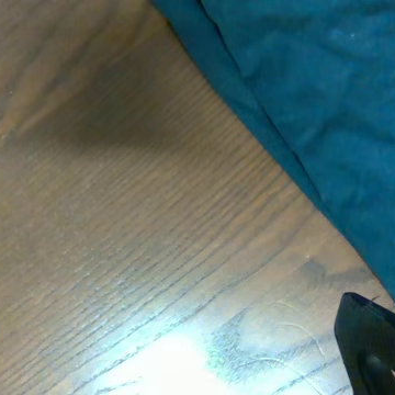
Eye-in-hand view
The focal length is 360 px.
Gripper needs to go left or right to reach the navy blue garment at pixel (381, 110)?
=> right
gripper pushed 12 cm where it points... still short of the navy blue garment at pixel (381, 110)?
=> yes
